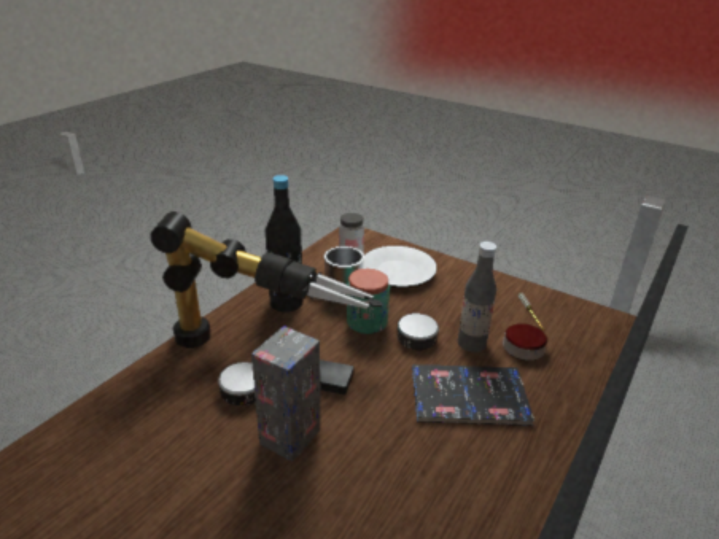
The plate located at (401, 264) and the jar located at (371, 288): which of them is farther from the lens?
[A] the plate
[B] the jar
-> A
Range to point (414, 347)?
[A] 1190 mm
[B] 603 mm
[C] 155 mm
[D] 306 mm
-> A
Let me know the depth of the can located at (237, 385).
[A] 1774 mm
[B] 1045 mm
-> B
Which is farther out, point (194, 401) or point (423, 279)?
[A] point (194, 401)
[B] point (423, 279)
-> B
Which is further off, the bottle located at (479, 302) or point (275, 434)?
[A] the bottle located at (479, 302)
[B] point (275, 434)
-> A
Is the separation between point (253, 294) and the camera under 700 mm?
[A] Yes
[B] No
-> B
